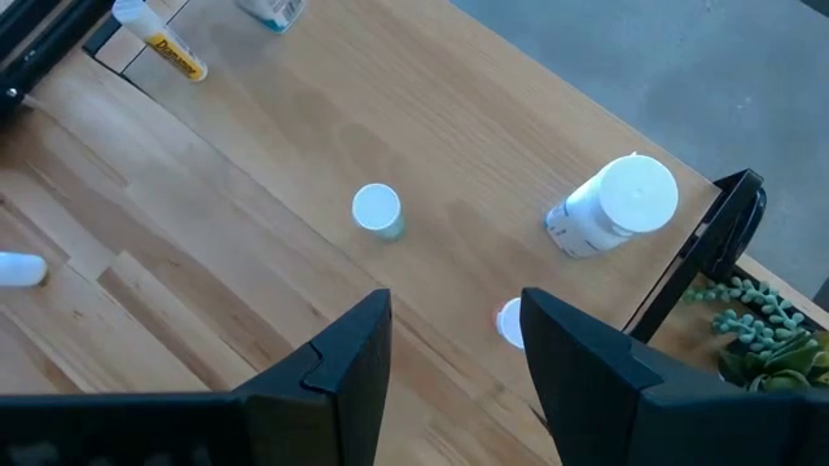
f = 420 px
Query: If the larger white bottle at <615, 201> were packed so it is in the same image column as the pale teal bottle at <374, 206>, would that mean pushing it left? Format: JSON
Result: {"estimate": "yes"}
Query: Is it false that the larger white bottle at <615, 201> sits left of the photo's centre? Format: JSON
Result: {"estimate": "yes"}
